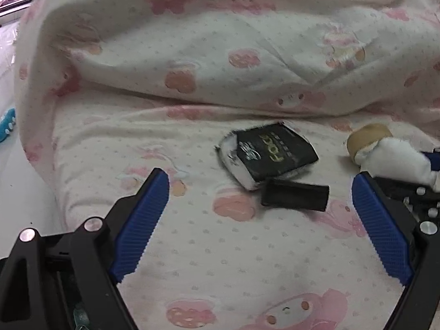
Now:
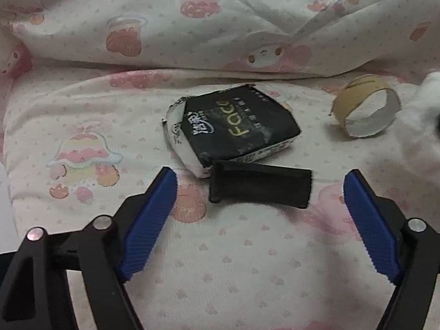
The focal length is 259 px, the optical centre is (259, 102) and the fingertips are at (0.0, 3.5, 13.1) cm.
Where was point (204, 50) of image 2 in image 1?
[245, 93]
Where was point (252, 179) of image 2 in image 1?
[288, 191]
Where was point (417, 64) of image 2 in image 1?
[409, 104]
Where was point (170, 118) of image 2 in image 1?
[225, 146]
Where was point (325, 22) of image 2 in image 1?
[338, 75]
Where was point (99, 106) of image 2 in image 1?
[161, 133]
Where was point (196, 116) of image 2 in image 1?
[247, 146]
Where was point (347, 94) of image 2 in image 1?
[358, 135]
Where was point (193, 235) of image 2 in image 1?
[247, 230]
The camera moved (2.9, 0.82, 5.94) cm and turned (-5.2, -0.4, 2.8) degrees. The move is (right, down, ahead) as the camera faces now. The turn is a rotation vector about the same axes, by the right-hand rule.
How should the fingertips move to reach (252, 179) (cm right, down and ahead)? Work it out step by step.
Same point in image 1: (288, 191)
Lens distortion: small
Without the rotation = (288, 191) rotated by (5.2, 0.4, -2.8) degrees = (293, 164)
Parallax in x = 293 - 252 = 41 px
Pixels from centre = 293 - 259 = 34 px
Depth = (focal length × move right - pixels from centre × move ahead) / parallax = (259 × 2.9 - 34 × 5.94) / 41 = (751.1 - 201.96) / 41 = 549.14 / 41 = 13.4 cm
Right of the camera = (x - centre x) × depth / focal length = (252 - 259) × 13.4 / 259 = -0.4 cm
Down from the camera = (y - centre y) × depth / focal length = (179 - 102) × 13.4 / 259 = 4.0 cm
Offset = (right, down, depth) - fingertips = (-0.4, 4.0, 13.4) - (0.0, 3.5, 13.1) = (-0.4, 0.5, 0.3) cm
Between the fingers? yes
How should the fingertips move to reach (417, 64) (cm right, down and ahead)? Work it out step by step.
Same point in image 1: (409, 104)
Lens distortion: too large to triangulate
Depth by eye ≈ 25.9 cm
Right of the camera ≈ 18.5 cm
Down from the camera ≈ -4.5 cm
Offset = (right, down, depth) - fingertips = (18.5, -4.5, 25.9) - (0.0, 3.5, 13.1) = (18.5, -8.0, 12.8) cm
Between the fingers? no
